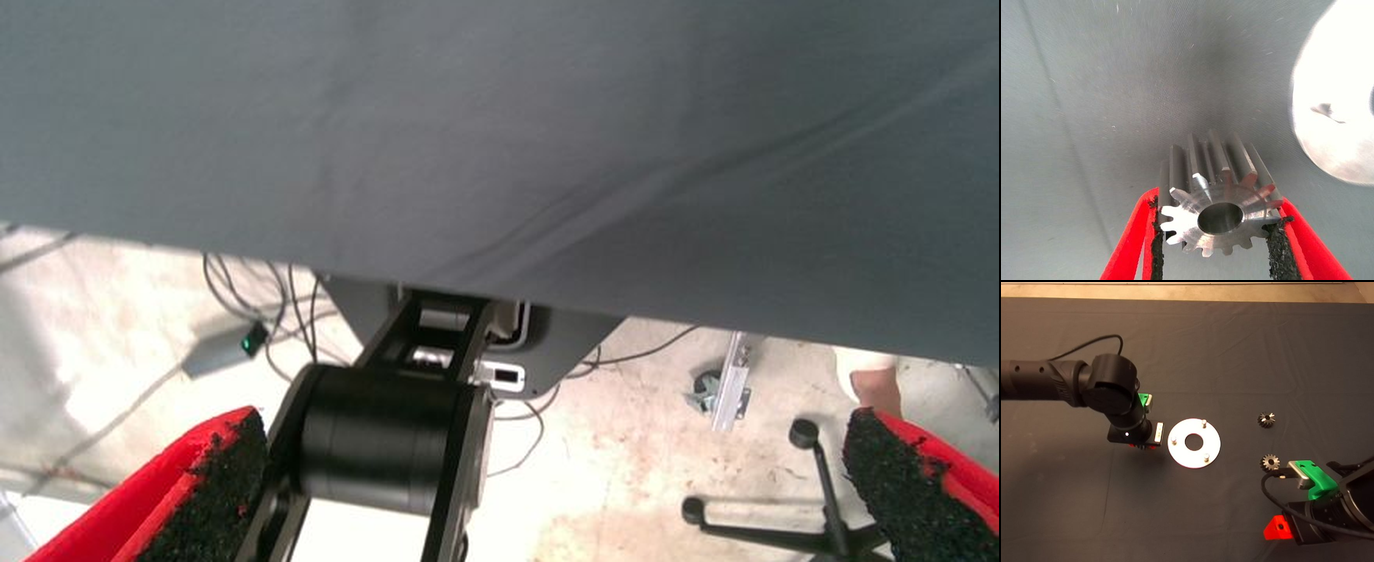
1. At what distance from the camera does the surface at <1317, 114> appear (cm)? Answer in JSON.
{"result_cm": 13.5}
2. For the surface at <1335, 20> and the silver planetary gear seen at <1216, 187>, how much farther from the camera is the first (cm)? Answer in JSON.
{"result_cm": 4.8}
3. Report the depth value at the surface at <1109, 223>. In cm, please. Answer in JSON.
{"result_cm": 17.0}
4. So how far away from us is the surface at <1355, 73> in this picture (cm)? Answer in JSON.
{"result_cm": 12.7}
